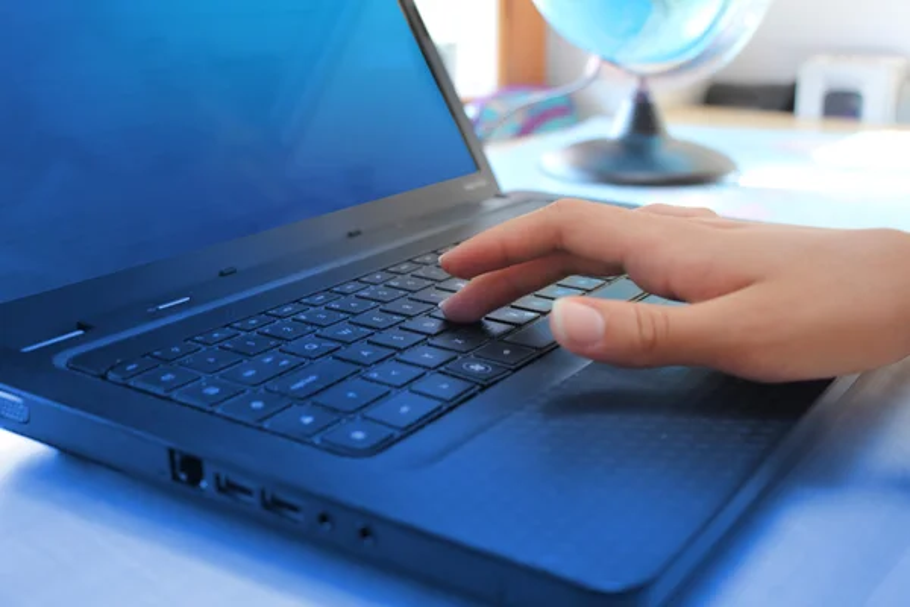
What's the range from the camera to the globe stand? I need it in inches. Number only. 37.8
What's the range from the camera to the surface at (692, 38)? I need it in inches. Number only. 38.3
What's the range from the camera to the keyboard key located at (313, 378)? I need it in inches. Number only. 19.4
